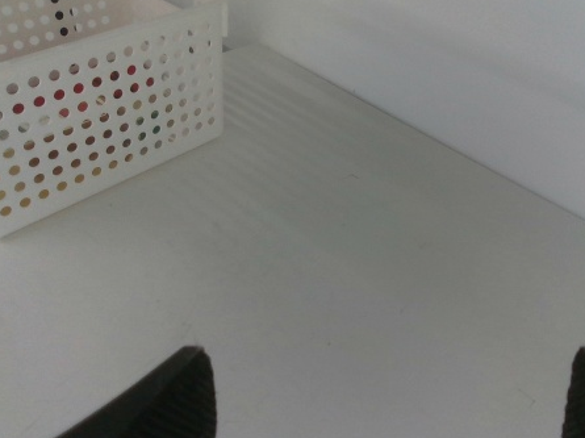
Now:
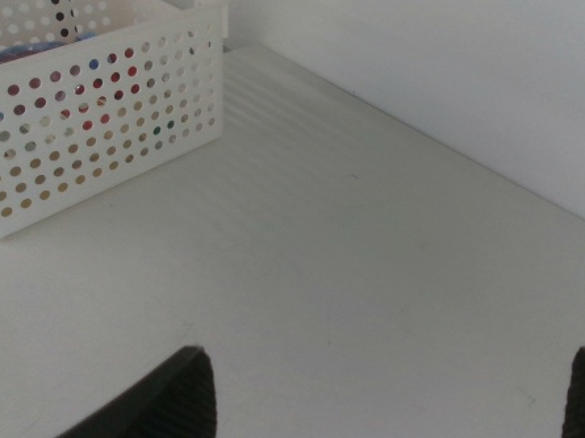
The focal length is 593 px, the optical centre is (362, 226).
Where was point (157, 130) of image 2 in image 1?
[156, 129]
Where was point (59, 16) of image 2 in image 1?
[59, 15]
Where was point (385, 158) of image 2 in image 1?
[385, 157]
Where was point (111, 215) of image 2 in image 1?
[110, 214]
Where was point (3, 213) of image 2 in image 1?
[2, 212]
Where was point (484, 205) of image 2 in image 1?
[484, 205]
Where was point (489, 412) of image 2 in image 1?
[489, 412]
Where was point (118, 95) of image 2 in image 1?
[118, 94]
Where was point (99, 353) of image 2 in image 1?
[98, 352]
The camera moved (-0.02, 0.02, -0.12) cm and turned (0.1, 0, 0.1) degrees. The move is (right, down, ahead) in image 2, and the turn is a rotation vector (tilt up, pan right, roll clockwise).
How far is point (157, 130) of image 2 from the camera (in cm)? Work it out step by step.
In image 1: (156, 129)
Lens distortion: small
Without the rotation = (156, 129) rotated by (-0.1, 0, -0.1) degrees = (156, 130)
Shift in x = 156 - 157 = -1 px, too small to triangulate
Estimated depth ≈ 53.6 cm
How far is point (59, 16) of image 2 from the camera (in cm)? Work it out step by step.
In image 1: (59, 15)
Lens distortion: small
Without the rotation = (59, 15) rotated by (-0.1, 0, -0.1) degrees = (59, 17)
Shift in y = 17 - 16 = 1 px, too small to triangulate
Estimated depth ≈ 59.9 cm
